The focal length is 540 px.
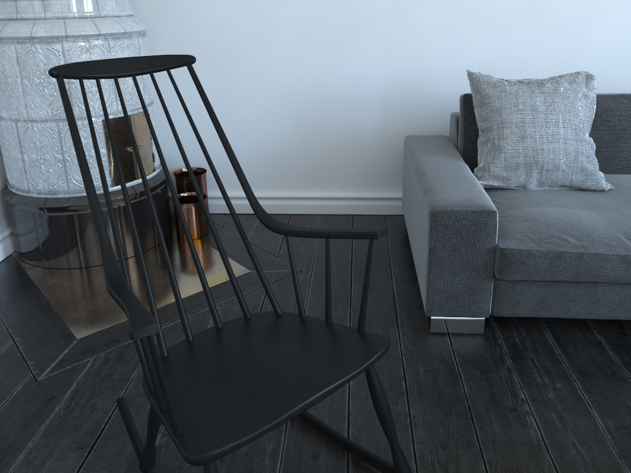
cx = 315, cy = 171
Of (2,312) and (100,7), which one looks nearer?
(2,312)

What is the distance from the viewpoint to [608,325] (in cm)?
196

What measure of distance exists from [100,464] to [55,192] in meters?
1.31

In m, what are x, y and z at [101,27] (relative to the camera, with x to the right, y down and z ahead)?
(-0.90, -0.61, 2.27)

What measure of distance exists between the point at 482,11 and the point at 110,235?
2067 millimetres

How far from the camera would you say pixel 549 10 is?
264 cm

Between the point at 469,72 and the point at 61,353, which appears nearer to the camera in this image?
the point at 61,353

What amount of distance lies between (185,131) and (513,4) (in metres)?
1.81

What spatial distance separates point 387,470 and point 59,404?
99 cm

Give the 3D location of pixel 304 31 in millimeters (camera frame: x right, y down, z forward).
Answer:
(-58, -714, 2752)

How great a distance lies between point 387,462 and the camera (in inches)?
52.4

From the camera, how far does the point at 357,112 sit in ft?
9.38

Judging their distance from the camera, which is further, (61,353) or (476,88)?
(476,88)

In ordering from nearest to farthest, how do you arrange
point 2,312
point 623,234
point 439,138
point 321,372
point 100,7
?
1. point 321,372
2. point 623,234
3. point 2,312
4. point 100,7
5. point 439,138

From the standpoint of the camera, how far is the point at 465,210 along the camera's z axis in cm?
177

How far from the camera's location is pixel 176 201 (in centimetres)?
144

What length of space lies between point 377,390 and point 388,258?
1267 mm

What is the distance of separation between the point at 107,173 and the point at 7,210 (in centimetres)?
62

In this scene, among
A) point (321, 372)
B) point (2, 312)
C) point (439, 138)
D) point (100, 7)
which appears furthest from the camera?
point (439, 138)

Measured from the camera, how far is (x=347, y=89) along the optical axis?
111 inches

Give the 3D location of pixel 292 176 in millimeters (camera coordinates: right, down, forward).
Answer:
(-127, 25, 2991)

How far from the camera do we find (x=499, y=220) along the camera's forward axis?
194 centimetres

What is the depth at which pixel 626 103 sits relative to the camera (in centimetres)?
239
